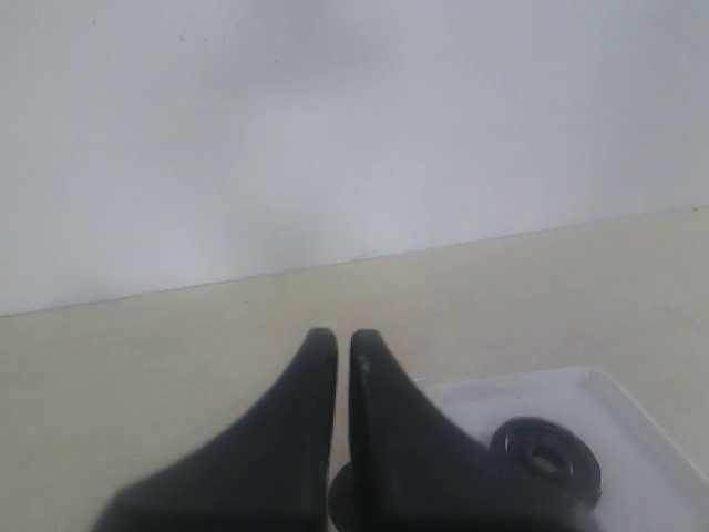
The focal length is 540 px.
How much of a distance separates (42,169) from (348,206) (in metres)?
0.33

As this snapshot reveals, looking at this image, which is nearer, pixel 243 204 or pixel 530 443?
pixel 530 443

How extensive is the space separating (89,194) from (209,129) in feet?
0.44

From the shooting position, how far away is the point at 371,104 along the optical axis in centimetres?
62.1

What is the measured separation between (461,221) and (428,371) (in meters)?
0.27

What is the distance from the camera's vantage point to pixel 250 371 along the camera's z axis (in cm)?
54.7

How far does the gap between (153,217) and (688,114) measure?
79.0 cm

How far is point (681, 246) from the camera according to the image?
849mm

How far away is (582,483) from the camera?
452 mm

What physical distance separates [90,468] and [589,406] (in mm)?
455

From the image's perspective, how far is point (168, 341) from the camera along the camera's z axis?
578 millimetres

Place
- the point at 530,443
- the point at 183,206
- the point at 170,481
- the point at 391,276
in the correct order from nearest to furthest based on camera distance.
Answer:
the point at 170,481
the point at 530,443
the point at 183,206
the point at 391,276

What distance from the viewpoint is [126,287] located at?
61.4 centimetres

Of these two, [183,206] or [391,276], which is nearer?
[183,206]

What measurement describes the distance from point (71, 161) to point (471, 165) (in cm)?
47.1

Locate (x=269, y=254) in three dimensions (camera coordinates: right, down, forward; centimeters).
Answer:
(-10.2, 1.6, 66.9)

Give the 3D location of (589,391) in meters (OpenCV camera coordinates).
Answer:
(0.240, 0.153, 0.558)

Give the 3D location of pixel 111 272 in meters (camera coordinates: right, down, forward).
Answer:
(-0.263, 0.034, 0.598)

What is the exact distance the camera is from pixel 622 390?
21.99 inches

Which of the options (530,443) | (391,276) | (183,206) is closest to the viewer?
(530,443)

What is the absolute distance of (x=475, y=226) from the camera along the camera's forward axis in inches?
30.91

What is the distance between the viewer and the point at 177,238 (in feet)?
2.00
